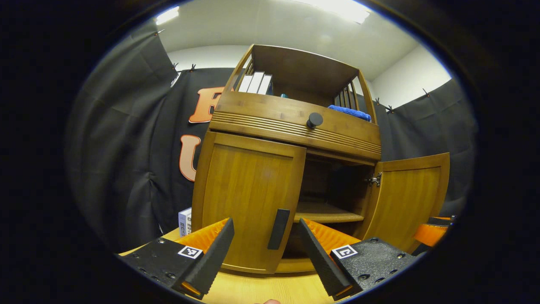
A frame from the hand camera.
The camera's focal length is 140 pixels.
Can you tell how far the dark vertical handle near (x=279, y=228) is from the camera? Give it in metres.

0.281 m

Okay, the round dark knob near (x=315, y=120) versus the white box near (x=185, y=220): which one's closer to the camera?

the round dark knob

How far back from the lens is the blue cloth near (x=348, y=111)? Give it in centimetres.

41.7 cm

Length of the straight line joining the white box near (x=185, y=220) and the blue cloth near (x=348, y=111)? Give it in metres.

0.771 m

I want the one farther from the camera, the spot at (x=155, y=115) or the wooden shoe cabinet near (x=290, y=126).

the spot at (x=155, y=115)

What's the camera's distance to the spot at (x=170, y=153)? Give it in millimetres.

750 mm

